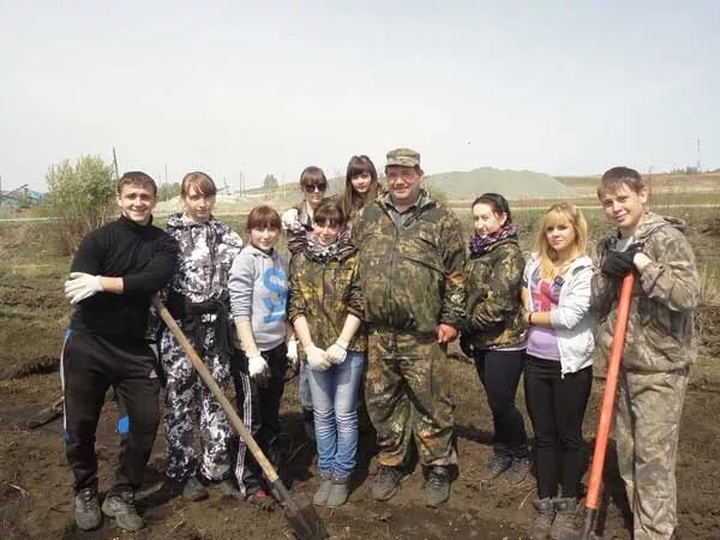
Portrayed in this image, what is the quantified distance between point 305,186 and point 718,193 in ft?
45.7

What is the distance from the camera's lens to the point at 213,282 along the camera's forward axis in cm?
396

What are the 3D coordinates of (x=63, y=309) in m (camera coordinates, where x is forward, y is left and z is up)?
(12.07, 5.82, -0.77)

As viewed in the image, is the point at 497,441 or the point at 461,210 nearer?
the point at 497,441

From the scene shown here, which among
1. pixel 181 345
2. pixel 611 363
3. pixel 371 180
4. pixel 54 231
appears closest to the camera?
pixel 611 363

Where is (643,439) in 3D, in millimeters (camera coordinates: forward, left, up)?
(3149, -1513, -905)

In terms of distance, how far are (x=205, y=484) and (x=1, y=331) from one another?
7.29 metres

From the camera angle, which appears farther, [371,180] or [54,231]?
[54,231]

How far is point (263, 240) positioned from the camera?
392 centimetres

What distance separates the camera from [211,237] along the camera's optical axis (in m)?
4.00

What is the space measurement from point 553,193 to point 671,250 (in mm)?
48665

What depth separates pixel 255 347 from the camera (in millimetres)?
3840

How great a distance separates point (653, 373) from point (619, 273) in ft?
1.83

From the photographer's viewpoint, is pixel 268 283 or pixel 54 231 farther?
pixel 54 231

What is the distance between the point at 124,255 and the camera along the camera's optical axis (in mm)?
3588

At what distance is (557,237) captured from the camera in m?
3.47

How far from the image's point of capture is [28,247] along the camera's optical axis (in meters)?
22.5

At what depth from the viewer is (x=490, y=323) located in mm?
3749

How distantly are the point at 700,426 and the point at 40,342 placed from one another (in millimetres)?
8824

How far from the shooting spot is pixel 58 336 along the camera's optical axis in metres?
9.56

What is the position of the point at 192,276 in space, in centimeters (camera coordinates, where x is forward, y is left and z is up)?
(392, 108, -4)

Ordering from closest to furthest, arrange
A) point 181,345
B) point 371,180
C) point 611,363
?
point 611,363, point 181,345, point 371,180

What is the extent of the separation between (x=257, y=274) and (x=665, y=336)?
2.42 meters
